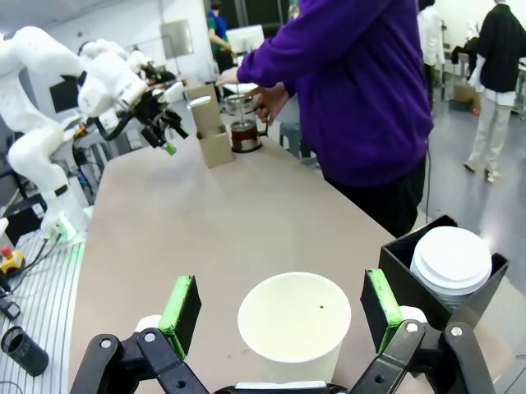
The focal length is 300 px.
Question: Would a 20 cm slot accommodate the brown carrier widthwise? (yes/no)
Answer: Yes

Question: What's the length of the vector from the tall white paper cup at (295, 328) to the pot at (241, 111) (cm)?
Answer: About 72.7 cm

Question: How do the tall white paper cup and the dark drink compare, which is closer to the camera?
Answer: The tall white paper cup

